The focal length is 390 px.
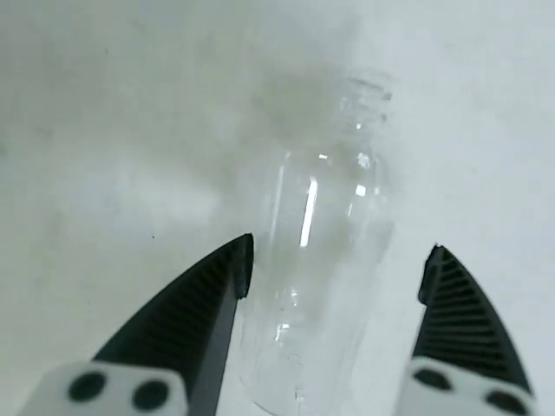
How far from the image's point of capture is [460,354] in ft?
0.27

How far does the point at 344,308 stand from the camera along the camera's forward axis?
16.0 centimetres

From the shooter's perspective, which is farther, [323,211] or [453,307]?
[323,211]

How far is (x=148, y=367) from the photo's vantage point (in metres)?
0.08

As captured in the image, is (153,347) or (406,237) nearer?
(153,347)

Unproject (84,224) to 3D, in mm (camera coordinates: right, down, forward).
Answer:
(-72, 6, 140)

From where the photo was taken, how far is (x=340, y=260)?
151mm

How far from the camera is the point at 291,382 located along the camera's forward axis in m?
0.17

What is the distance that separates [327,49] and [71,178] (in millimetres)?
95

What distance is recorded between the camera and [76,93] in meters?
0.12

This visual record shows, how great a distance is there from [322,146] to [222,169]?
0.115 feet

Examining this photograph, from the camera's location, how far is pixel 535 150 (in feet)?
0.45

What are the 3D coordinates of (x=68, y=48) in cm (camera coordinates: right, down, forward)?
(-6.5, -4.8, 11.8)

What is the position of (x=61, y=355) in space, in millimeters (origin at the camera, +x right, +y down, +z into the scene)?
(-93, 61, 162)

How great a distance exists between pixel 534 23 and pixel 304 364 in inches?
5.97

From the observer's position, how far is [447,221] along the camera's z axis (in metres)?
0.14

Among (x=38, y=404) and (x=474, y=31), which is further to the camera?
(x=474, y=31)

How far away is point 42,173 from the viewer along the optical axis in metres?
0.13

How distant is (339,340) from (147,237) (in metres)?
0.09

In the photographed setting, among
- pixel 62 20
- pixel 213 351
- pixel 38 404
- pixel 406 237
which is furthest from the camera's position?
pixel 406 237

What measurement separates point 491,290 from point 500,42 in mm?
94

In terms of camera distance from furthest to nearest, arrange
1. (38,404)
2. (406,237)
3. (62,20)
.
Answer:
(406,237), (62,20), (38,404)
